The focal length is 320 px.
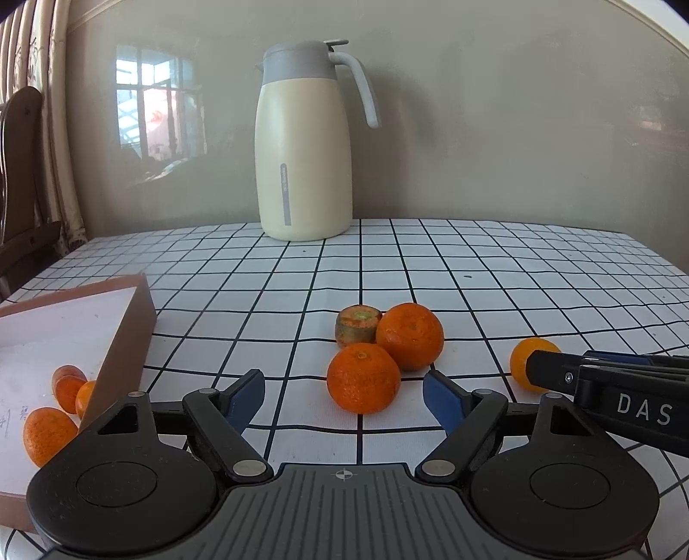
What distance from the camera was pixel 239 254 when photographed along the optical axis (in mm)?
388

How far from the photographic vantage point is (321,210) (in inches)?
15.78

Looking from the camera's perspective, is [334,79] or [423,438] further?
[334,79]

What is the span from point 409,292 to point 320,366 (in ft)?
0.406

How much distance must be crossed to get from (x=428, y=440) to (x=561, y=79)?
630mm

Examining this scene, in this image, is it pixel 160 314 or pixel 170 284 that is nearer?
pixel 160 314

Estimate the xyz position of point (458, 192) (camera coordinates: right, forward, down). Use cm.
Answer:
(19.3, 50.4, -18.2)

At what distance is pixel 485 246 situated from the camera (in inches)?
15.44

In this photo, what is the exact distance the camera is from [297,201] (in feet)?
1.267

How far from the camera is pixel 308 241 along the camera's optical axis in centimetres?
41.9

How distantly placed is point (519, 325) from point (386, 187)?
0.349 metres

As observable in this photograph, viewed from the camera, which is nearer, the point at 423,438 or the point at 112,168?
the point at 423,438

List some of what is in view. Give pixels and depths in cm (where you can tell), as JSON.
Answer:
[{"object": "wooden chair", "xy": [20, 181]}, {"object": "cream thermos jug", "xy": [304, 142], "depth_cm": 35.8}, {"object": "brown cardboard box", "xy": [129, 332], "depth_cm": 18.4}, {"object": "greenish-brown cut stub", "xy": [356, 326], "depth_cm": 20.7}, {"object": "checked worktop", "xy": [474, 276], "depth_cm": 31.8}, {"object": "larger mandarin", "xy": [410, 336], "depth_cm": 18.3}]

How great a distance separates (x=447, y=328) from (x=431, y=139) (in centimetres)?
36.8

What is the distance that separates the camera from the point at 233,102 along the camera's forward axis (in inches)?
17.62

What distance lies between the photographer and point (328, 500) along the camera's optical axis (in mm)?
52

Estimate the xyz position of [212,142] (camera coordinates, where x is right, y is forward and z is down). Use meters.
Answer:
(-0.231, 0.481, -0.273)

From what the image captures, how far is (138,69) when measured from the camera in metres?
0.402
